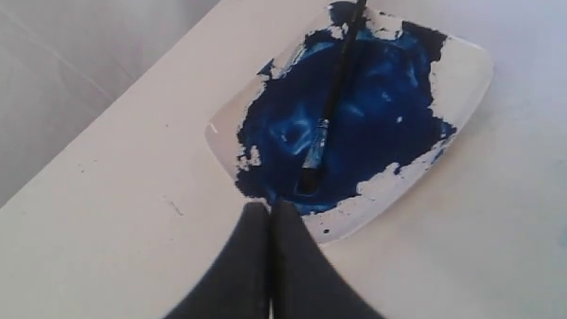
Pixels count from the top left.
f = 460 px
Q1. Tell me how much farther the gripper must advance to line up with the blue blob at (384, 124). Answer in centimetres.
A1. Measured along the approach axis, the fingertips are short of the blue blob at (384, 124) by 29.0 centimeters.

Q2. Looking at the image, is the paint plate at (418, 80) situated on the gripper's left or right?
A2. To center on the paint plate at (418, 80), the arm must translate right.

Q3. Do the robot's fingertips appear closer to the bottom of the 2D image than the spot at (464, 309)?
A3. No.

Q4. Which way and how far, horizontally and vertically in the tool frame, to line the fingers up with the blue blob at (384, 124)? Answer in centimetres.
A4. Aligning the claw with the blue blob at (384, 124) in the tool frame takes 10.9 centimeters right and 8.6 centimeters down.

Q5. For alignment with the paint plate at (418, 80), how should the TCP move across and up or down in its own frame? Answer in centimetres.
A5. The in-plane displacement from the gripper axis to the paint plate at (418, 80) amounts to 14.2 centimeters right and 5.2 centimeters down.

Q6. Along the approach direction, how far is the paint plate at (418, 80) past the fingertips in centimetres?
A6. The approach depth from the fingertips to the paint plate at (418, 80) is about 31.3 centimeters.

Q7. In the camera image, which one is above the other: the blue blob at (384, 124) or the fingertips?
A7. The blue blob at (384, 124) appears above the fingertips in the camera image.

